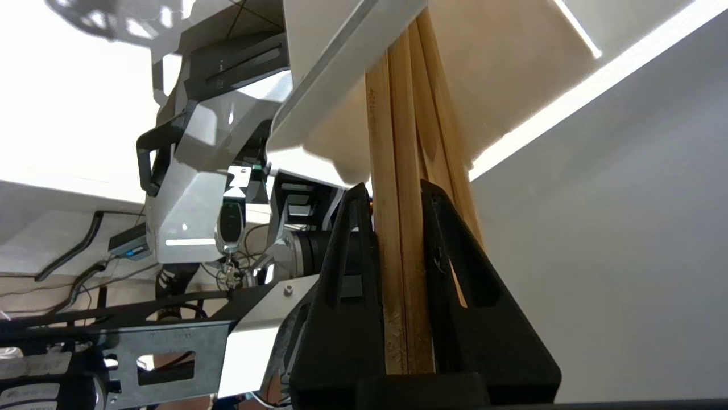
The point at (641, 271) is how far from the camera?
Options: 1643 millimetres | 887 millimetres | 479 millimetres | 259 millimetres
479 millimetres
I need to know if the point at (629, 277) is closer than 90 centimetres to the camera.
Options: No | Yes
Yes
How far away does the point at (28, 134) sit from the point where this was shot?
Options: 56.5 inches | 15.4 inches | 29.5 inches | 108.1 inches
29.5 inches
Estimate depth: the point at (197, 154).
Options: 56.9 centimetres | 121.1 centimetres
56.9 centimetres
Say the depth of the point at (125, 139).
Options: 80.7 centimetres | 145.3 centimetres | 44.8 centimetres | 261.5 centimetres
80.7 centimetres
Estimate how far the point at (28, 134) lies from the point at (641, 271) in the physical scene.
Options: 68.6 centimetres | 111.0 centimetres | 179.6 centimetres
111.0 centimetres
